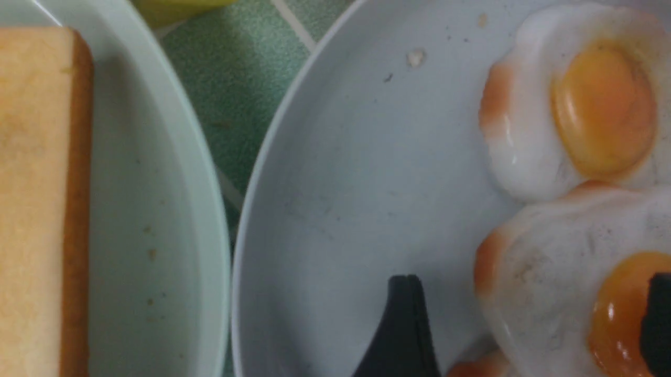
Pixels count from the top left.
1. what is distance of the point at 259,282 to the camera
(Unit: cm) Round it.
About 11 cm
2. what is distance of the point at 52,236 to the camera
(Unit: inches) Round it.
About 3 in
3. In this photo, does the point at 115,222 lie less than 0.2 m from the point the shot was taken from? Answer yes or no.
Yes
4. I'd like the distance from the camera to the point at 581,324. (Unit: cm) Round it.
About 12 cm
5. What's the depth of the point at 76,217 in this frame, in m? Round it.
About 0.09 m
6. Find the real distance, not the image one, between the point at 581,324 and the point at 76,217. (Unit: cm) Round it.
About 11 cm
